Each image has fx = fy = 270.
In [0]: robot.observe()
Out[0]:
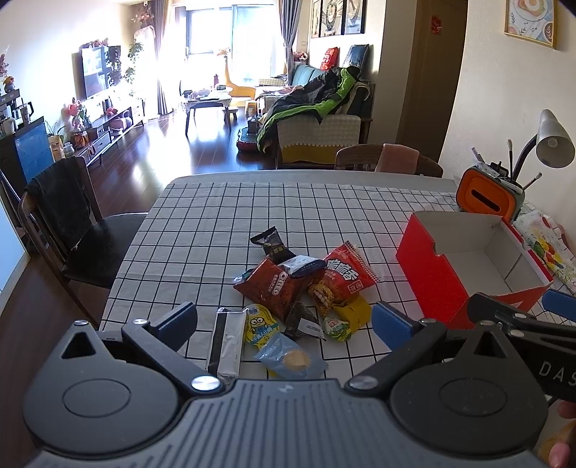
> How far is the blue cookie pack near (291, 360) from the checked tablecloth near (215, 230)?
Best guess: 33.7 cm.
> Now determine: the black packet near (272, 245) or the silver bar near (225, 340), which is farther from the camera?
The black packet is more distant.
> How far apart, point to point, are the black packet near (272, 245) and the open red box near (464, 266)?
Around 42.7 cm.
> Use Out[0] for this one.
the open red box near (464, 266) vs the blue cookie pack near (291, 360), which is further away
The open red box is deeper.
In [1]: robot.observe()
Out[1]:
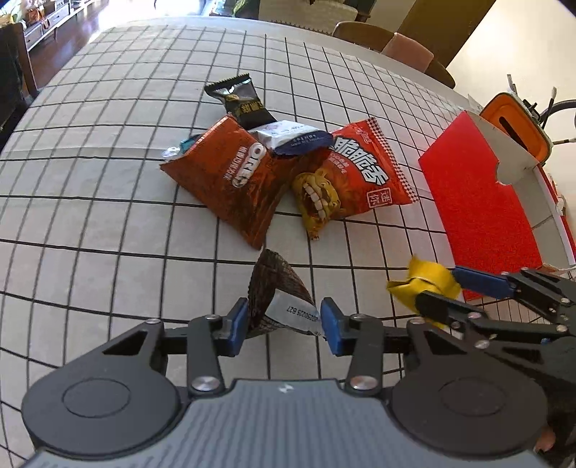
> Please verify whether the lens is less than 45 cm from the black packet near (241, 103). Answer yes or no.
yes
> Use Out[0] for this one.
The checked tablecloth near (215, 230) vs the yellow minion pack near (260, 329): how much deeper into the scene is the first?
About 18.8 cm further away.
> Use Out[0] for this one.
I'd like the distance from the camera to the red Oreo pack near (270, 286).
I'd say 40.5 cm.
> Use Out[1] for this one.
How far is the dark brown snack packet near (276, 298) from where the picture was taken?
Approximately 13.9 cm.
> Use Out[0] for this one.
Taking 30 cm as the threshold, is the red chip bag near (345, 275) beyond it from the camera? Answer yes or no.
yes
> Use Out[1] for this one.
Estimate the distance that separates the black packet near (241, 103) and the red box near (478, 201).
Approximately 27.9 cm.
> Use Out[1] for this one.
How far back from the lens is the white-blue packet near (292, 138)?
Its depth is about 21.4 cm.
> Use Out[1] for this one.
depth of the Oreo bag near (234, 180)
It's 19.7 cm away.
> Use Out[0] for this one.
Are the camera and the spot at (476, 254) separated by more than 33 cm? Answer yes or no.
yes
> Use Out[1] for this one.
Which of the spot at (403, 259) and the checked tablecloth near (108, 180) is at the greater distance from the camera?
That would be the spot at (403, 259).
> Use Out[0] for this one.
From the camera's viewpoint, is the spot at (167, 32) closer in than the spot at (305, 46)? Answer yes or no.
yes
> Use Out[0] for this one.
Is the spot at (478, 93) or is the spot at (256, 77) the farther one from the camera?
It would be the spot at (256, 77).
